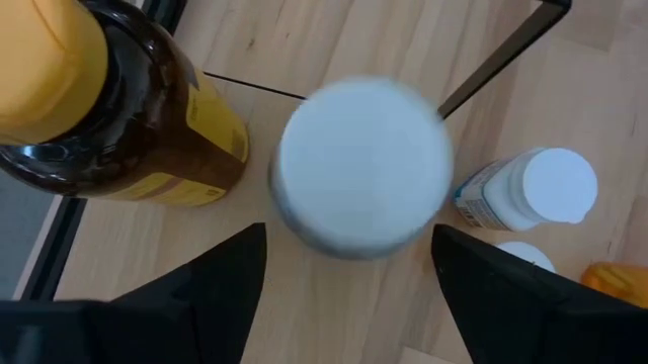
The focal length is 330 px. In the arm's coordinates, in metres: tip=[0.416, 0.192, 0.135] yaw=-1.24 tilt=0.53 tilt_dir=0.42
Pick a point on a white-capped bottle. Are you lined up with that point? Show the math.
White-capped bottle: pixel (365, 166)
Where the gripper would land: (356, 242)
Gap right in the image ~ 0.002 m
Gap up in the image ~ 0.021 m
Image right, in the arm's axes = (cos(yaw), sin(yaw)) = (cos(-1.24), sin(-1.24)) = (0.325, -0.946)
Image up, in the arm's axes = (-sin(yaw), cos(yaw)) = (0.946, 0.325)
Move = gap right * image right + gap up * image up = 0.002 * (0.325, -0.946) + 0.021 * (0.946, 0.325) = (0.021, 0.005) m
Goal = tip + move = (0.416, 0.192) + (0.021, 0.005) = (0.437, 0.197) m
Length of the move = sqrt(0.021**2 + 0.005**2) = 0.022 m
Lined up (within 0.02 m)? 0.022 >= 0.02, so no
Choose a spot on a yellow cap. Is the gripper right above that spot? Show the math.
Yellow cap: pixel (49, 69)
Where the gripper would land: (356, 242)
Gap right in the image ~ -0.074 m
Gap up in the image ~ 0.040 m
Image right, in the arm's axes = (cos(yaw), sin(yaw)) = (cos(-1.24), sin(-1.24)) = (0.325, -0.946)
Image up, in the arm's axes = (-sin(yaw), cos(yaw)) = (0.946, 0.325)
Move = gap right * image right + gap up * image up = -0.074 * (0.325, -0.946) + 0.040 * (0.946, 0.325) = (0.014, 0.083) m
Goal = tip + move = (0.416, 0.192) + (0.014, 0.083) = (0.430, 0.275) m
Length of the move = sqrt(0.014**2 + 0.083**2) = 0.084 m
Lined up (within 0.02 m)? 0.084 >= 0.02, so no
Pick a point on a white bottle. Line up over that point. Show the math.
White bottle: pixel (525, 192)
Where the gripper would land: (356, 242)
Gap right in the image ~ 0.089 m
Gap up in the image ~ 0.025 m
Image right, in the arm's axes = (cos(yaw), sin(yaw)) = (cos(-1.24), sin(-1.24)) = (0.325, -0.946)
Image up, in the arm's axes = (-sin(yaw), cos(yaw)) = (0.946, 0.325)
Move = gap right * image right + gap up * image up = 0.089 * (0.325, -0.946) + 0.025 * (0.946, 0.325) = (0.053, -0.076) m
Goal = tip + move = (0.416, 0.192) + (0.053, -0.076) = (0.469, 0.116) m
Length of the move = sqrt(0.053**2 + (-0.076)**2) = 0.093 m
Already lined up (within 0.02 m)? 0.093 >= 0.02, so no
